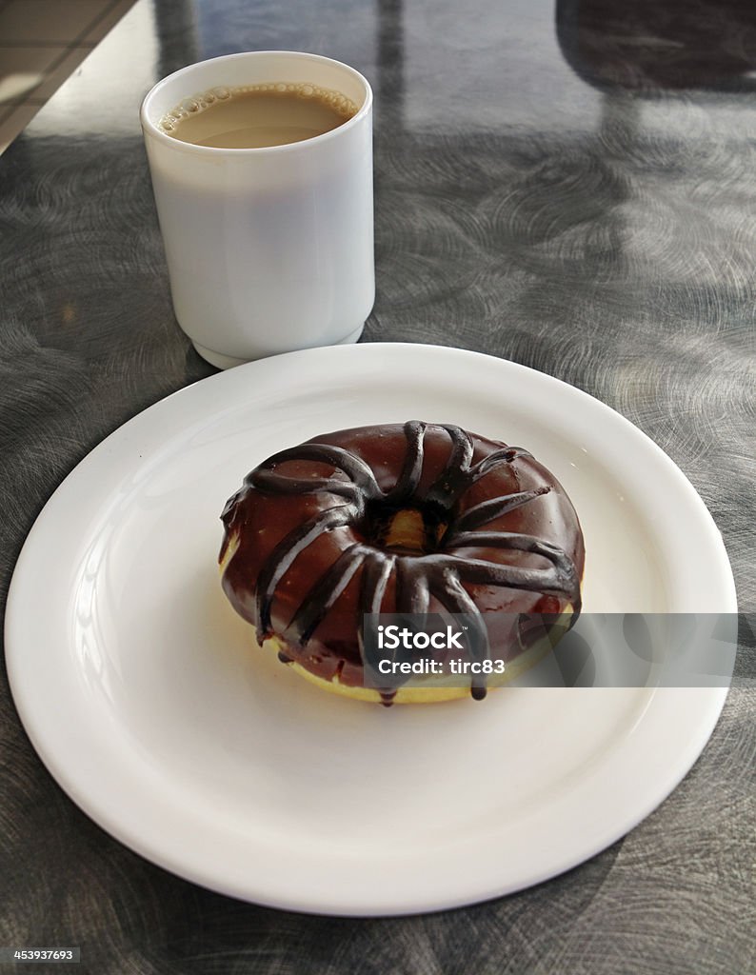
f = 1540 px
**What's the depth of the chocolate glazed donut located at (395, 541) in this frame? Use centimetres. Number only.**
44.3

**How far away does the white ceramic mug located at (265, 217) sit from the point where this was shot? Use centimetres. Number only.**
47.1

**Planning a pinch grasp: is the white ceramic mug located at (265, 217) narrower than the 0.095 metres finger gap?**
yes

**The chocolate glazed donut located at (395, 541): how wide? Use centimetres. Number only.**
9.6

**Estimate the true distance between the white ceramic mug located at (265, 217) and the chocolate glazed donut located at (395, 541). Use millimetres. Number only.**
109

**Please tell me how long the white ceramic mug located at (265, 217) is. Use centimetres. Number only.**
9.5

